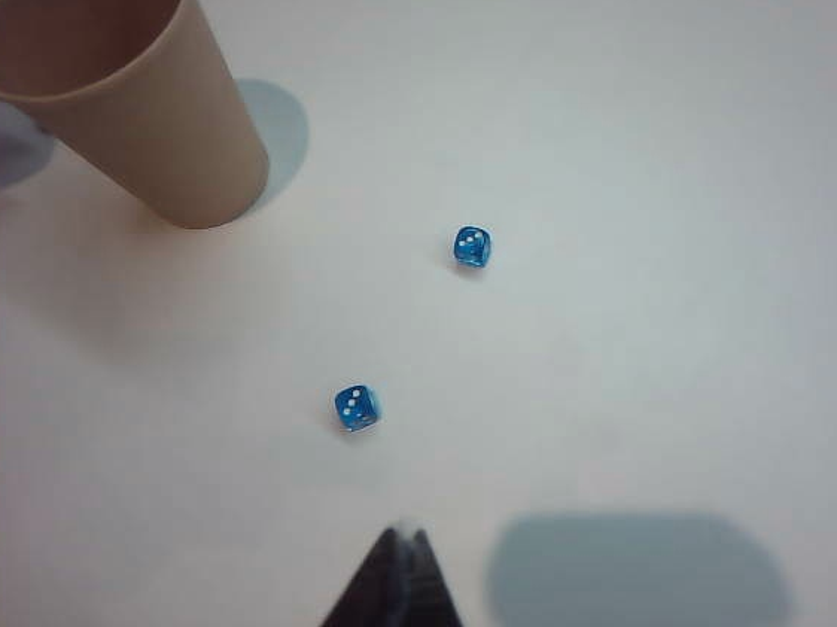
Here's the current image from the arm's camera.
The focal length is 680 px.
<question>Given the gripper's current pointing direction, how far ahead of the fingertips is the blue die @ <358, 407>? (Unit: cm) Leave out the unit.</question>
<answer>11.0</answer>
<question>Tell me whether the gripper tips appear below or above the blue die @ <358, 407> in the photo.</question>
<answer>below</answer>
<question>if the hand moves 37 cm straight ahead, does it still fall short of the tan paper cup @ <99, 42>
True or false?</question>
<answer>false</answer>
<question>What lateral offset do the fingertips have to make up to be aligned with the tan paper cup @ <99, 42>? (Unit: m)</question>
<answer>0.136 left</answer>
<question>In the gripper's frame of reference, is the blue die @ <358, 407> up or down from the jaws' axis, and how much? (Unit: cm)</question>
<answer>8.0 down</answer>
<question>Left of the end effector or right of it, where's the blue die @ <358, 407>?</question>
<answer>left</answer>
